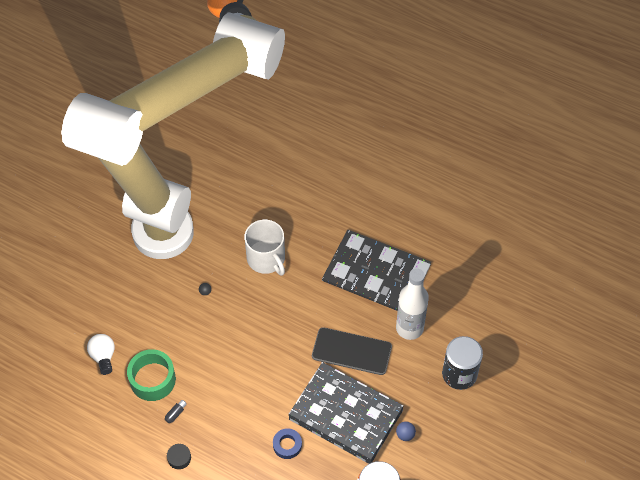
Input: Depth check: which is nearer the camera, the point at (92, 168) or the cap at (179, 456)?
Output: The cap at (179, 456).
Input: Measured from the camera, is the point at (261, 89) farther than the bottle at (412, 307)? Return a boolean.
Output: True
Input: Distance of the point at (153, 150) from the lens, in cm? Roughly is fine. Say it as you would aloud.
Output: Two hundred ninety-three centimetres.
Input: Estimate depth: the can at (462, 362). (in cm) Roughly is fine. Say it as you would aloud.
Output: Two hundred fifty-three centimetres.
Input: Can you measure the can at (462, 362) to the point at (116, 122), in cm? Roughly is fine. Say it as you would aloud.
Output: Eighty-five centimetres.
Input: How far does the camera sit from the point at (110, 457), in cm? Roughly is fine. Say it as you would aloud.
Output: Two hundred fifty-five centimetres.
Input: The point at (115, 187) vs the point at (116, 122), which is nearer the lens?
Output: The point at (116, 122).
